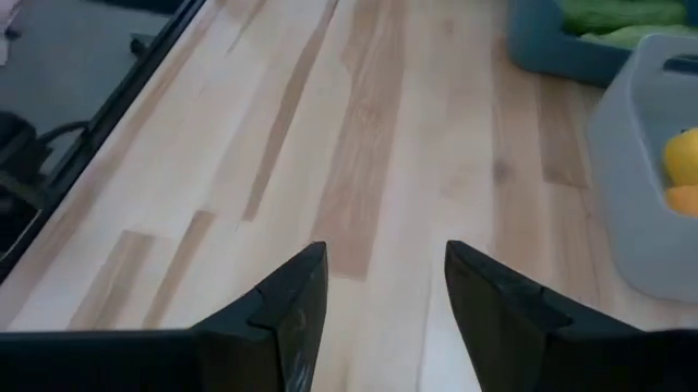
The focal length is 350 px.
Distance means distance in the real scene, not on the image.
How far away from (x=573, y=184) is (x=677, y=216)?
0.09 m

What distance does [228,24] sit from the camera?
1.232 ft

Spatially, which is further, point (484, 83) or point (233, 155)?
point (484, 83)

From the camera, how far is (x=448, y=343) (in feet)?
0.74

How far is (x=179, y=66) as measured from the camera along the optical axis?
33.7cm

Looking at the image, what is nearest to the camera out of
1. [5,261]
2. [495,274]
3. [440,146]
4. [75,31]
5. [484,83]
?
[495,274]

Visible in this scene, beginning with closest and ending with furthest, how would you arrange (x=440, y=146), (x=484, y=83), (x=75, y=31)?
(x=440, y=146)
(x=484, y=83)
(x=75, y=31)

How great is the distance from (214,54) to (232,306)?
346 mm

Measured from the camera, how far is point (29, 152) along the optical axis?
23.8 cm

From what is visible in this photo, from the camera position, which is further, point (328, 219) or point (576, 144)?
point (576, 144)

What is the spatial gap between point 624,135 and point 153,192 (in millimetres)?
361

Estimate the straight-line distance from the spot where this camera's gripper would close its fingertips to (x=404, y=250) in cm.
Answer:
15.2

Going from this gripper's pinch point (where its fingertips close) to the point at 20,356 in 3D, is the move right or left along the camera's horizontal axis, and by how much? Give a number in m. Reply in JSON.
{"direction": "left", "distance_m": 0.044}

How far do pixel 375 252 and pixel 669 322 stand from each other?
208 mm

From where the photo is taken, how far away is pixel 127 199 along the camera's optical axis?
0.26 meters

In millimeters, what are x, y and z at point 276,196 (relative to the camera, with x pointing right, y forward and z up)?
(-58, 273, 1)

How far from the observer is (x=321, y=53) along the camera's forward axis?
36.1cm

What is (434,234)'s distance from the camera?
0.27 m

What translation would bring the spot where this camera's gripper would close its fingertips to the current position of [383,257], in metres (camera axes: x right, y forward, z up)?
(0.012, 0.144, -0.024)

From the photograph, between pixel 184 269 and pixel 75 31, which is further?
pixel 75 31

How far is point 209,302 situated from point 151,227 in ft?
0.24

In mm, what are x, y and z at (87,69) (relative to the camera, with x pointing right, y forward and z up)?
(-1087, 1438, 532)

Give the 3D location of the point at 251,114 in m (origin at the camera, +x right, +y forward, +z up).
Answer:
(-0.089, 0.313, 0.074)

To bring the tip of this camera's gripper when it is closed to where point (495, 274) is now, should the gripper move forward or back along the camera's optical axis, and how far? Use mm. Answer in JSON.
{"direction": "back", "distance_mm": 29}

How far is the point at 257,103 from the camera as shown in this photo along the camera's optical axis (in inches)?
12.60

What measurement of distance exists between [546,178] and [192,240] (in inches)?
11.29

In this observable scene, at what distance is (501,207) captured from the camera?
281 millimetres
